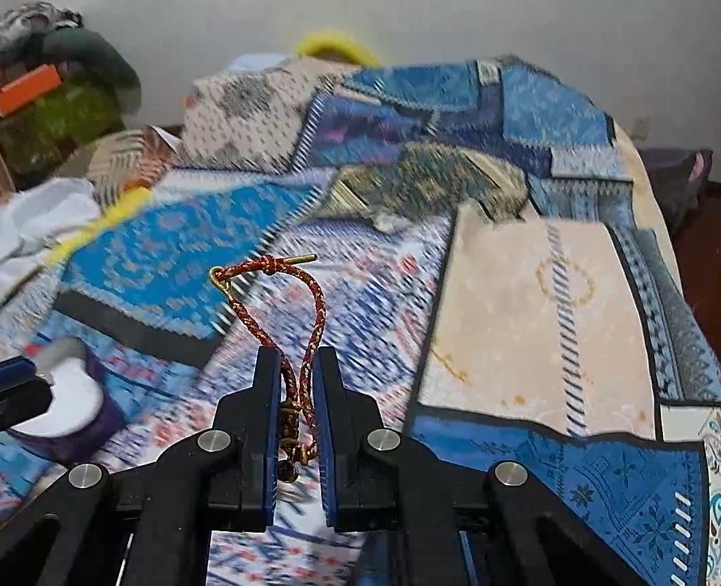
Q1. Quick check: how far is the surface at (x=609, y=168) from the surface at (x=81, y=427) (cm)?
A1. Straight line: 68 centimetres.

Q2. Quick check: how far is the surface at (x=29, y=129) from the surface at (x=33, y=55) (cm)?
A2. Straight line: 31 centimetres.

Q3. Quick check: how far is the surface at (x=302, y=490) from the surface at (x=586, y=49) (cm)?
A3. Straight line: 159 centimetres.

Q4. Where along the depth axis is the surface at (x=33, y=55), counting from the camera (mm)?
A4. Its depth is about 991 millimetres.

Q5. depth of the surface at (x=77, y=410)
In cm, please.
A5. Looks like 23 centimetres.

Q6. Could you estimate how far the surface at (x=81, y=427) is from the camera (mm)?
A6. It's about 214 millimetres away.

